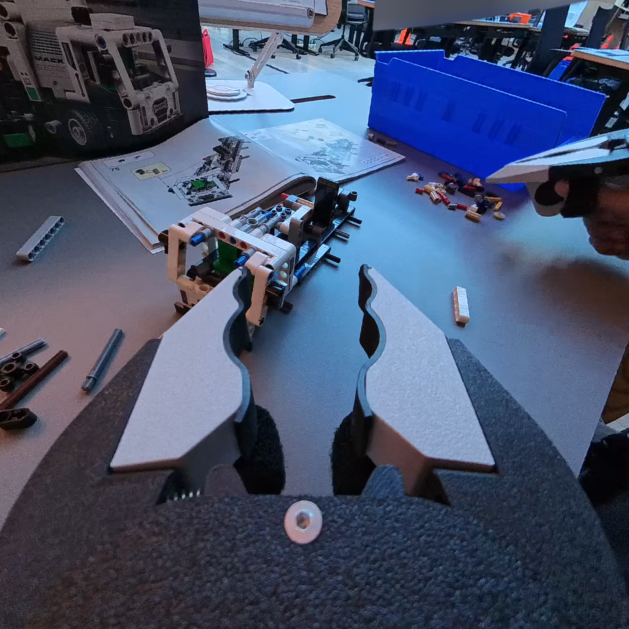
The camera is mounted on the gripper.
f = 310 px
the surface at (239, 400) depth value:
75 mm.
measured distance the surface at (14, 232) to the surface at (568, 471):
364 mm.
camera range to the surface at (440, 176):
439 mm.
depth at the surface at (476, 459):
64 mm.
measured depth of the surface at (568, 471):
63 mm.
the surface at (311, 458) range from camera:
172 mm.
